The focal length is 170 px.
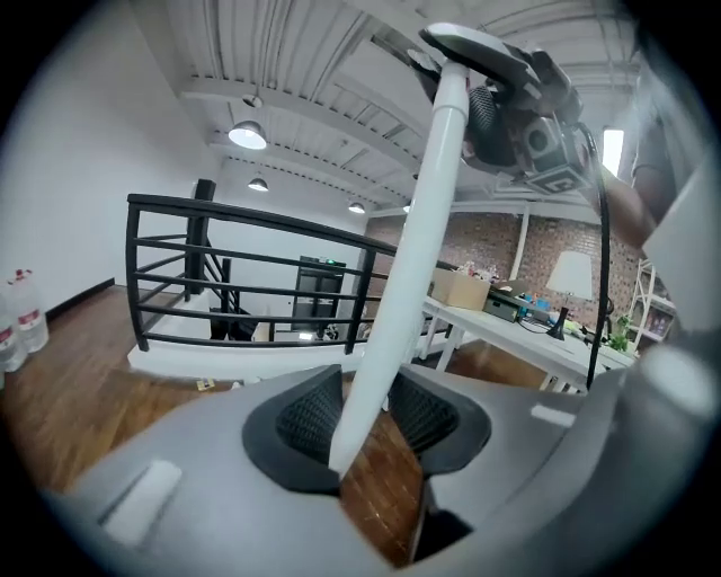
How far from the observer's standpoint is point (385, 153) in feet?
8.223

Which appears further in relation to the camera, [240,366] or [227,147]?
[227,147]

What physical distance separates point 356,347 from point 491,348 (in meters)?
2.164

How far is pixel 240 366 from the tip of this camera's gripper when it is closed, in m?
1.107

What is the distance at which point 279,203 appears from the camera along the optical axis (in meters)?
4.883

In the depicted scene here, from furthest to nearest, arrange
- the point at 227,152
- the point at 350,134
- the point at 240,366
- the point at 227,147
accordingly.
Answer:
the point at 227,152, the point at 227,147, the point at 350,134, the point at 240,366

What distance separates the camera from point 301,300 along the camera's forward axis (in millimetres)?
6448

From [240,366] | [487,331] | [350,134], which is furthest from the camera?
[350,134]

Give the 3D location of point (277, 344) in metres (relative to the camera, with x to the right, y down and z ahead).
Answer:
(-0.524, 0.382, 0.964)

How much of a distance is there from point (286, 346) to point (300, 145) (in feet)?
13.721

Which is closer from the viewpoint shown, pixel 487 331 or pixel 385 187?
pixel 487 331

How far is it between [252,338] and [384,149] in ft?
14.356

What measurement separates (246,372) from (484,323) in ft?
4.003

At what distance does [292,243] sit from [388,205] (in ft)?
11.869

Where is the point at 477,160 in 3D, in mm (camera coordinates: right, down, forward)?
(109, -116, 123)

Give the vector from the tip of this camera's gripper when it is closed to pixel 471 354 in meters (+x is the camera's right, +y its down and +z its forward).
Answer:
(1.368, 0.848, 1.732)

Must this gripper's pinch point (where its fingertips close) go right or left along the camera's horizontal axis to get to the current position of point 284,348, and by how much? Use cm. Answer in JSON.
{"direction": "left", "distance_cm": 53.9}

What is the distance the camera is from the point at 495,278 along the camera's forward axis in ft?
3.677

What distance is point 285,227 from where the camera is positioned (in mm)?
804

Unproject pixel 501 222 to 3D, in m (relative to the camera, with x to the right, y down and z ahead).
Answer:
(2.718, -1.177, 2.670)

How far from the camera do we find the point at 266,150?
302.2 cm

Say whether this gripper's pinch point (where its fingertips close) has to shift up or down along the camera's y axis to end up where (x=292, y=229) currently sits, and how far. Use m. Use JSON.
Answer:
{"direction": "up", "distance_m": 0.331}

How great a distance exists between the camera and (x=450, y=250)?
11.963ft

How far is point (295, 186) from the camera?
495.3 cm

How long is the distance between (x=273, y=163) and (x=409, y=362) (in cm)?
596.6

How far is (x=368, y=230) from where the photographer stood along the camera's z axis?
662.7 cm
